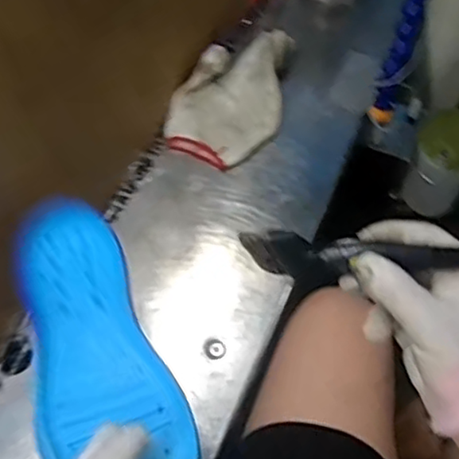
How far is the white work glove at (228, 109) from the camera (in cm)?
68.9
